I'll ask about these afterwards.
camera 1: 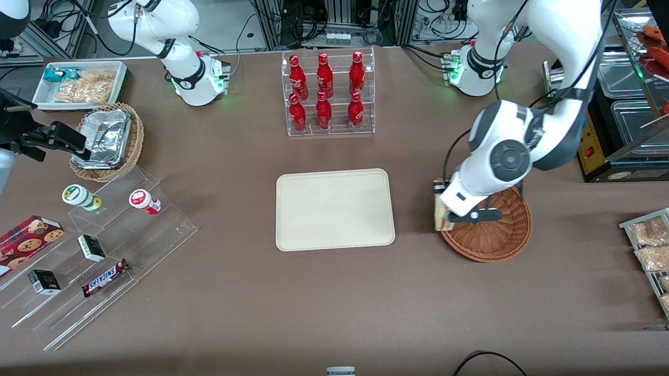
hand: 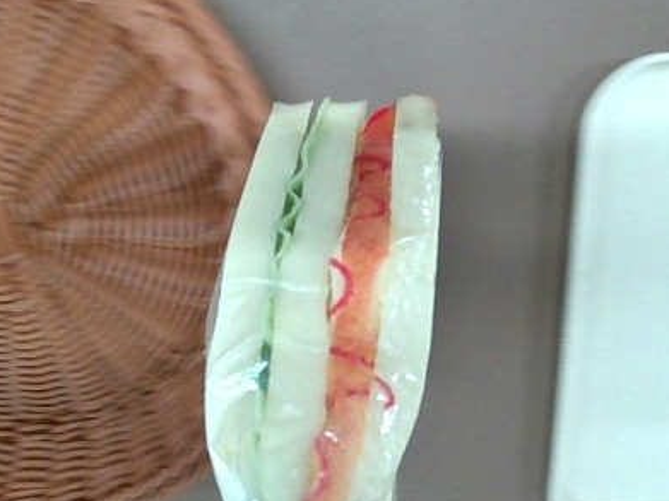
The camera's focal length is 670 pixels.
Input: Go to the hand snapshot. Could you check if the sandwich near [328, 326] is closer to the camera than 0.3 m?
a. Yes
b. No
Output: a
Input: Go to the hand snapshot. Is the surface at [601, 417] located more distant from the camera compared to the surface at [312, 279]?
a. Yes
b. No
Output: a
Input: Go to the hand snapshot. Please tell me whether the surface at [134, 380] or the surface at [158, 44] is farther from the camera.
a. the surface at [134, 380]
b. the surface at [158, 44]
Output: a
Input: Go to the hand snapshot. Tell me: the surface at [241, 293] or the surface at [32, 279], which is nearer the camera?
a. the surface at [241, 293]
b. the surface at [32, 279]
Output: a
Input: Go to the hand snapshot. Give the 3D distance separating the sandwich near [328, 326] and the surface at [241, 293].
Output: 0.019 m
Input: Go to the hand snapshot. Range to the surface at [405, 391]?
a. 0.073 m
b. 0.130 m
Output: b
